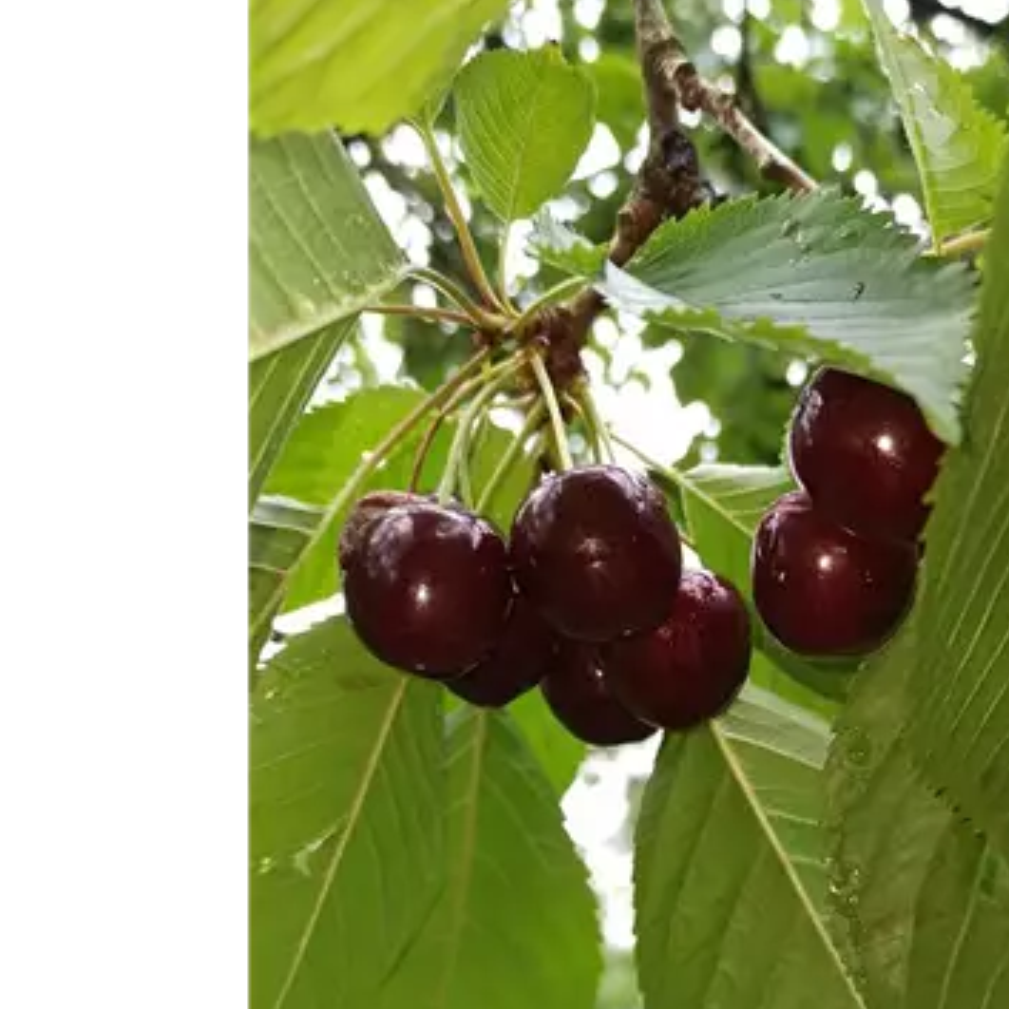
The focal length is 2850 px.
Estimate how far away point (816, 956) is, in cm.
45.4
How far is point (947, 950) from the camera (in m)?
0.384
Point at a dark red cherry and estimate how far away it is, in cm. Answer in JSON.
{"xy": [426, 585], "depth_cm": 37.7}
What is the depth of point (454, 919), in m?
0.493
